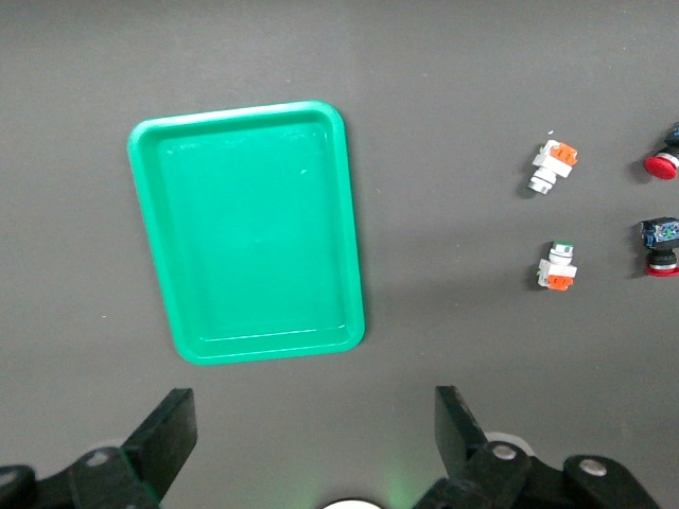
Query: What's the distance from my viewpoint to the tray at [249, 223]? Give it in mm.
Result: Somewhere near 549mm.
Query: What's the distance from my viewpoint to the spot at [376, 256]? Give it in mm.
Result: Somewhere near 565mm.
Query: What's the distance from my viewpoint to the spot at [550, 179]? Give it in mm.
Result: Somewhere near 515mm.
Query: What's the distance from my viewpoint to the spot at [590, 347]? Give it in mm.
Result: Somewhere near 607mm.
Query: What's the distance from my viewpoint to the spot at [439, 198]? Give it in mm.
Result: Somewhere near 545mm.
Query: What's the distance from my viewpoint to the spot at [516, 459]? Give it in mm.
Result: Somewhere near 101mm.
